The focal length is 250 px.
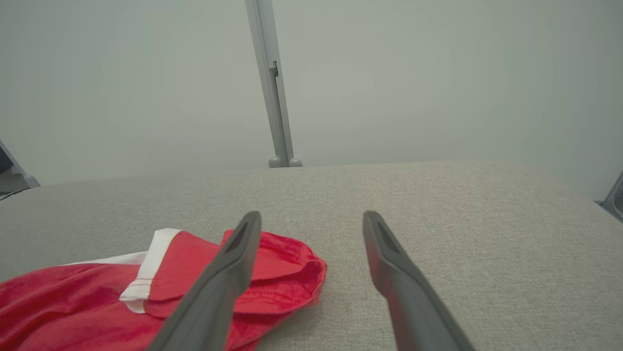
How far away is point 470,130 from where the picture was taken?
68.0 cm

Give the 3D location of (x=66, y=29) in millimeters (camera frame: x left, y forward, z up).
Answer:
(645, 646, 386)

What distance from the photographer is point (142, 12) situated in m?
0.620

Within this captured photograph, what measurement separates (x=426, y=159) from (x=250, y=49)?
0.561m

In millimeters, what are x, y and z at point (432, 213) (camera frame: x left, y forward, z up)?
(-146, 304, -46)

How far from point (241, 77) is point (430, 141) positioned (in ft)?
1.763

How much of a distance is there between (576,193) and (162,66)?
895 millimetres

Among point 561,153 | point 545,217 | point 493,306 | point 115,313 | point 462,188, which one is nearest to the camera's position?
point 115,313

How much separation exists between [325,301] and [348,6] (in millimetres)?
601

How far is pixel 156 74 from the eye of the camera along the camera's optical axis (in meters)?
0.693

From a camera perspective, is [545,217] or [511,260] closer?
[511,260]

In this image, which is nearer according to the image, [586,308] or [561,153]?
[586,308]

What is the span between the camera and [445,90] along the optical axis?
25.05 inches

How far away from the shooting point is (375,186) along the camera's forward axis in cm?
36.6

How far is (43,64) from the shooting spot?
2.284 feet

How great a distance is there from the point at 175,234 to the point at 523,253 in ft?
1.095

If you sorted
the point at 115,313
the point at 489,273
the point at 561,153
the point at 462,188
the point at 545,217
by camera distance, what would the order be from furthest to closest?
1. the point at 561,153
2. the point at 462,188
3. the point at 545,217
4. the point at 489,273
5. the point at 115,313

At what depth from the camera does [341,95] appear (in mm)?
668

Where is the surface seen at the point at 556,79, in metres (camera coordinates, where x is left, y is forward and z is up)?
(-0.578, 0.595, 0.228)

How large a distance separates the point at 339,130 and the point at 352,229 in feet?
1.553

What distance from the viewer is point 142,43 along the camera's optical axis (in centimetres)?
65.5

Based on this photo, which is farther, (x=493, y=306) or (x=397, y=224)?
(x=397, y=224)

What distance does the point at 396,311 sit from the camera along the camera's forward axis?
0.069m
